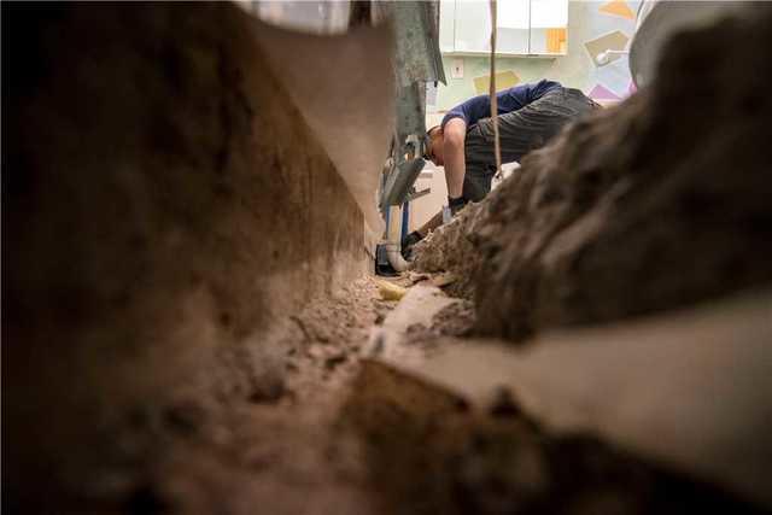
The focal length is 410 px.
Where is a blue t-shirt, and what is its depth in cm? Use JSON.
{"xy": [503, 99], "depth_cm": 212.5}
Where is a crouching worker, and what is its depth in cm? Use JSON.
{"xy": [477, 140], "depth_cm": 211.5}
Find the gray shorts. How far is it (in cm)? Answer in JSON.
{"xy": [518, 135], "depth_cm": 195.5}
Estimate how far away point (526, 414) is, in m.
0.59
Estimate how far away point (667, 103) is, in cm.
59.3
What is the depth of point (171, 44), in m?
0.62
